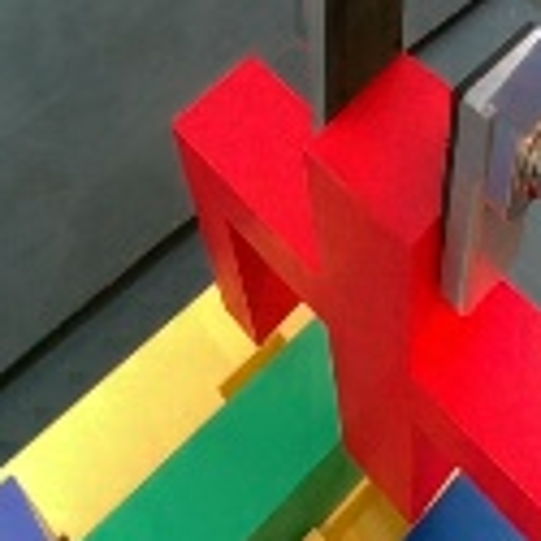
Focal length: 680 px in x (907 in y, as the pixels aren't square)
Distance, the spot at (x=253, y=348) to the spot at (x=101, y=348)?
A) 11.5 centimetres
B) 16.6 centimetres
A
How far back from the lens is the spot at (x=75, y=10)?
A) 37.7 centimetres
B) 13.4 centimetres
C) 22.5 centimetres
A
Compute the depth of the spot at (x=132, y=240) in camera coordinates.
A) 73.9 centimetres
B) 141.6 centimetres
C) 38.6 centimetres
C
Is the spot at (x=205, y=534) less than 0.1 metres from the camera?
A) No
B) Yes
A
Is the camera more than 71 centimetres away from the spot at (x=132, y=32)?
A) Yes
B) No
B
